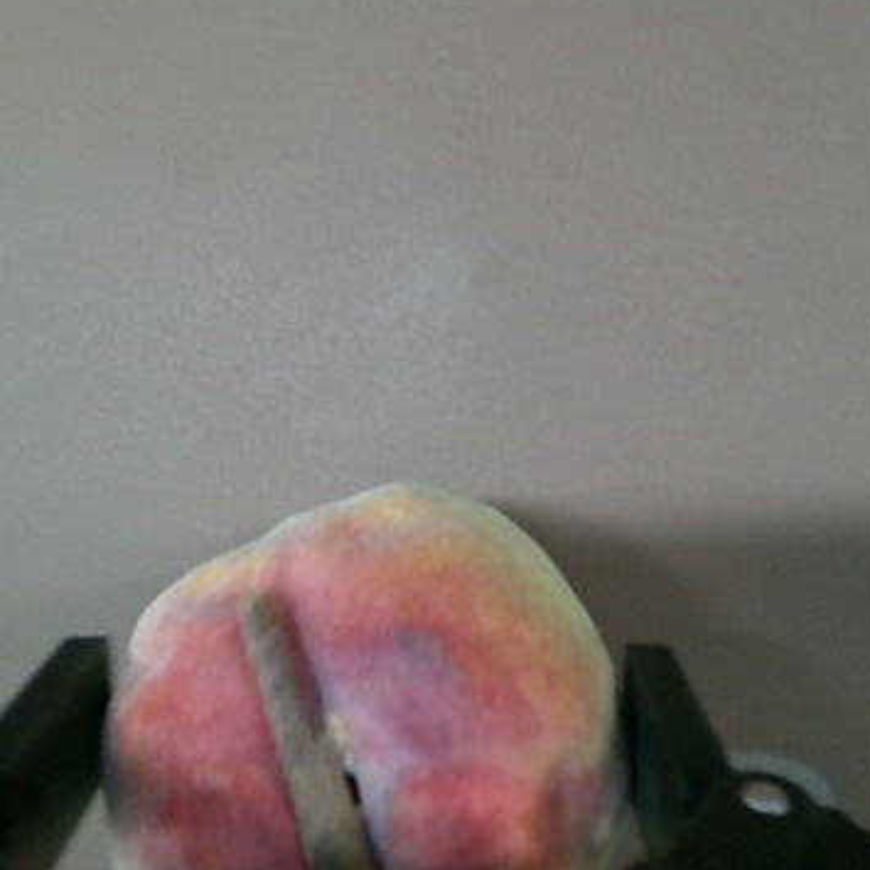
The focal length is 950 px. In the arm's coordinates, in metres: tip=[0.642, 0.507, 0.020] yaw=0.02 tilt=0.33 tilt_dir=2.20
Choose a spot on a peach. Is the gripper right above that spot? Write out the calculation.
Peach: at (450, 652)
Going straight down, the gripper lands at: (376, 671)
Error right in the picture ≈ 0.019 m
Error up in the picture ≈ 0.011 m
Picture right, in the arm's axes = (cos(yaw), sin(yaw)) = (cos(0.02), sin(0.02)) = (1.000, 0.020)
Picture up, in the arm's axes = (-sin(yaw), cos(yaw)) = (-0.020, 1.000)
Move = error right × picture right + error up × picture up = 0.019 × (1.000, 0.020) + 0.011 × (-0.020, 1.000) = (0.019, 0.011) m
Target = tip + move = (0.642, 0.507) + (0.019, 0.011) = (0.661, 0.518) m
Distance to move = √(0.019² + 0.011²) = 0.022 m
Lined up (within 0.02 m)? 0.022 ≥ 0.02, so no
